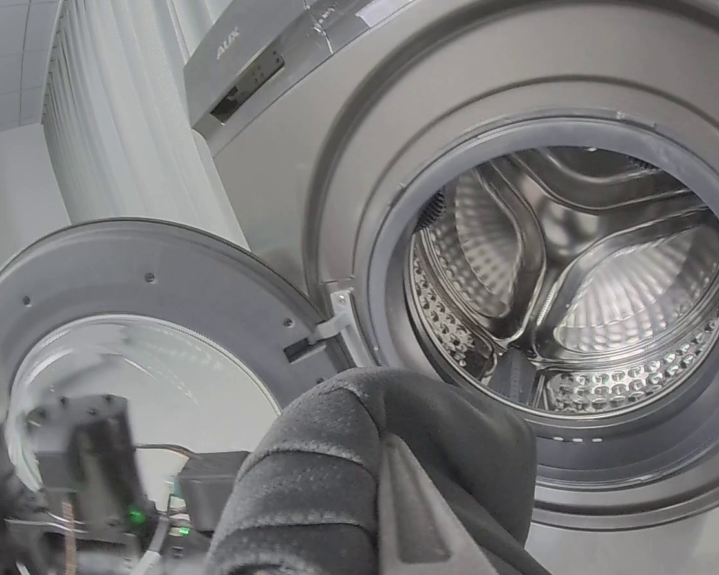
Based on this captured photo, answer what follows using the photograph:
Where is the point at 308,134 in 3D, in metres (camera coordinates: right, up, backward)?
(-0.043, 0.128, -0.263)

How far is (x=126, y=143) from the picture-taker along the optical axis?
1.524 m

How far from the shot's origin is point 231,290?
289 mm

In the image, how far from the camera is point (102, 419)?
133 mm

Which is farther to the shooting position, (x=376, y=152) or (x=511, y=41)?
(x=376, y=152)

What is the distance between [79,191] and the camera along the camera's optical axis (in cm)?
243.0

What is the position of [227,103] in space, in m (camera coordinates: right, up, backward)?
(-0.135, 0.185, -0.297)

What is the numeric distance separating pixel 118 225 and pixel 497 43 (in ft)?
1.090

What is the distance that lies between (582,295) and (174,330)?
0.544m

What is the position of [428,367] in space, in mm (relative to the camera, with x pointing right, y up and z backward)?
(74, -86, -357)

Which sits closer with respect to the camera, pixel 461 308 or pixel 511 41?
pixel 511 41

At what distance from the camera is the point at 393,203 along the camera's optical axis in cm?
25.1

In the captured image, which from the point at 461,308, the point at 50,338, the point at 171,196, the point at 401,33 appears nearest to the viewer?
the point at 401,33

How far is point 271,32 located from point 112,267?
24.2 cm

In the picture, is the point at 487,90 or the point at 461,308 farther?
the point at 461,308

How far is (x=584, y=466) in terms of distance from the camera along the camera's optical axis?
0.264m

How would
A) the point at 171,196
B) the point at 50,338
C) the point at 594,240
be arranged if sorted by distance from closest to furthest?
the point at 50,338 → the point at 594,240 → the point at 171,196

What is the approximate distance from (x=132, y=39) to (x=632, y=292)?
2.056 metres

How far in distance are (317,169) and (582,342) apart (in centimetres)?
49.9

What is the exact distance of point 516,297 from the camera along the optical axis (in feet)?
1.768

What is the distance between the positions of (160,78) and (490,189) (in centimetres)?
143.1

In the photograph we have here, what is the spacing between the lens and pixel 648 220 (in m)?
0.367

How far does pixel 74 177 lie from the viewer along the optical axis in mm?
2406
